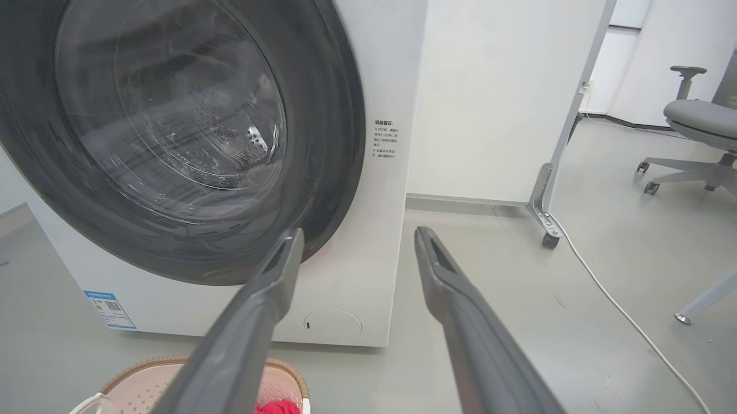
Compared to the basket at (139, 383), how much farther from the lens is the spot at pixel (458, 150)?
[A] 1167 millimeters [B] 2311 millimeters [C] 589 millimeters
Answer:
[C]
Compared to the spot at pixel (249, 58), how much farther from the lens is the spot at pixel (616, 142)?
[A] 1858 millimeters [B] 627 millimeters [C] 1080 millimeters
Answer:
[A]
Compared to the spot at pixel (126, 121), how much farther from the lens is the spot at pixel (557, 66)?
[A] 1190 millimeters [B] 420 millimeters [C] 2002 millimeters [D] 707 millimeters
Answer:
[B]
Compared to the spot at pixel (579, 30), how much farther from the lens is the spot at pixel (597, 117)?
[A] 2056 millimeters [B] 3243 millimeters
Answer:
[A]
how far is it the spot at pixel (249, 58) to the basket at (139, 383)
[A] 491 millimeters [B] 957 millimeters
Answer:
[A]
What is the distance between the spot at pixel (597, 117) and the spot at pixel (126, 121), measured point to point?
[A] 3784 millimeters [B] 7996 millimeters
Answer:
[A]
